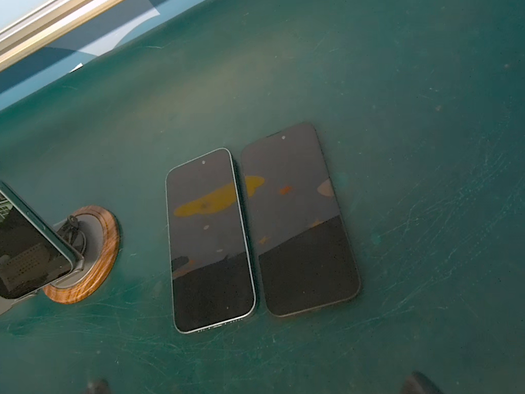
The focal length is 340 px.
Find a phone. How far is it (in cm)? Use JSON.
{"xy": [214, 296], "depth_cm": 27.1}
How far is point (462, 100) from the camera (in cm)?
27.0
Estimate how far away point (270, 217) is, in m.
0.28
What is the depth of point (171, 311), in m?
0.29
